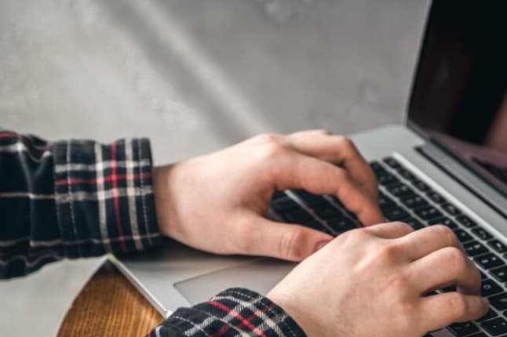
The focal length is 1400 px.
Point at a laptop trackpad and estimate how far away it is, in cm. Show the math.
Position in the image: (235, 277)
Opposite edges: (176, 289), (295, 265)
Size in the image = sqrt((295 - 176)**2 + (289 - 265)**2) = 121 px
Real size ~ 8.9 cm
Distance = focal length * real size / size in the image = 1400 * 8.9 / 121 = 103.0 cm
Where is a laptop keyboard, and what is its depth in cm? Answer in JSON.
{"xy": [501, 267], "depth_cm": 104.6}
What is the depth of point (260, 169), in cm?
105.5
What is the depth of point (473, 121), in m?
1.202
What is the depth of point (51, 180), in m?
1.052
